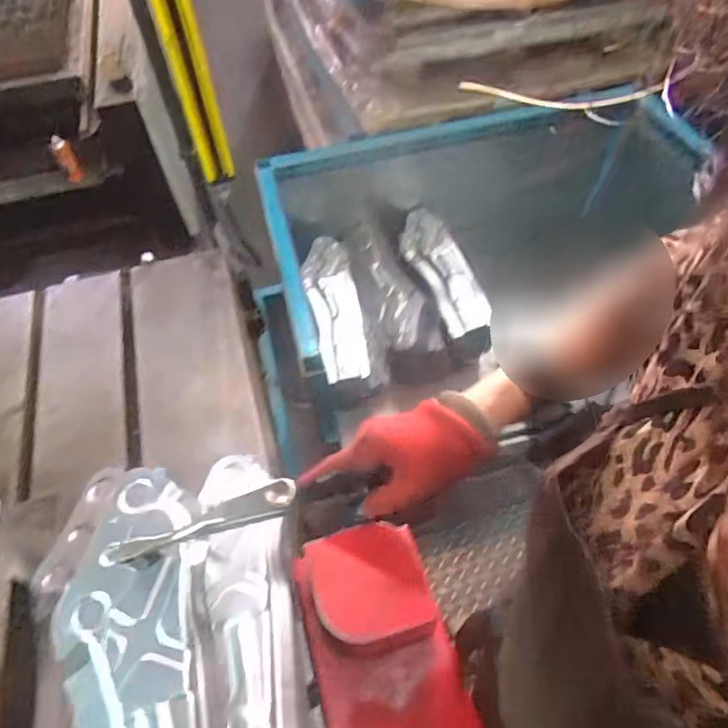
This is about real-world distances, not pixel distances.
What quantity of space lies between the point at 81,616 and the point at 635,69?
8.789 feet

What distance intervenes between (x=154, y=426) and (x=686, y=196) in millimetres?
1421

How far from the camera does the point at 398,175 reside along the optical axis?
134.9cm

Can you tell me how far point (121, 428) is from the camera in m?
0.782

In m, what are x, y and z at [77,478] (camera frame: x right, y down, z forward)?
(-0.401, 0.160, 0.746)

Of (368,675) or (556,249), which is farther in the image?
(556,249)

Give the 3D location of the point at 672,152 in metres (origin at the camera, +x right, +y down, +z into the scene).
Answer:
(0.779, -0.533, 1.346)

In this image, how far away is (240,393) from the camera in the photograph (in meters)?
0.817

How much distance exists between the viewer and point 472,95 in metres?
2.082

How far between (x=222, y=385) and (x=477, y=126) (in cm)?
89.3

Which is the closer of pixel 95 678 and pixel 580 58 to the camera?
pixel 95 678

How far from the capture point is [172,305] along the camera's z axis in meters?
0.900

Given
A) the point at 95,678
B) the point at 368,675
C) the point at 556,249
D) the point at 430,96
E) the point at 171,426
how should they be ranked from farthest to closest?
the point at 430,96 → the point at 556,249 → the point at 171,426 → the point at 368,675 → the point at 95,678

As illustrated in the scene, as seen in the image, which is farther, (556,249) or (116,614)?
(556,249)

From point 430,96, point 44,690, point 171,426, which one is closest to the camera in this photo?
point 44,690

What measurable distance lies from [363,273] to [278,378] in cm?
32.6

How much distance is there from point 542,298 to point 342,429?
27.24 inches

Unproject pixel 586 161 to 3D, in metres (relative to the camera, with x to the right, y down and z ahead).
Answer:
(0.573, -0.522, 1.376)

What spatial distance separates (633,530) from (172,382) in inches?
27.92

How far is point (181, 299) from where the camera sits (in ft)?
2.975

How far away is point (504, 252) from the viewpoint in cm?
147.3

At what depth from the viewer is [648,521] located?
260 mm

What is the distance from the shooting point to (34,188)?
7.395 feet
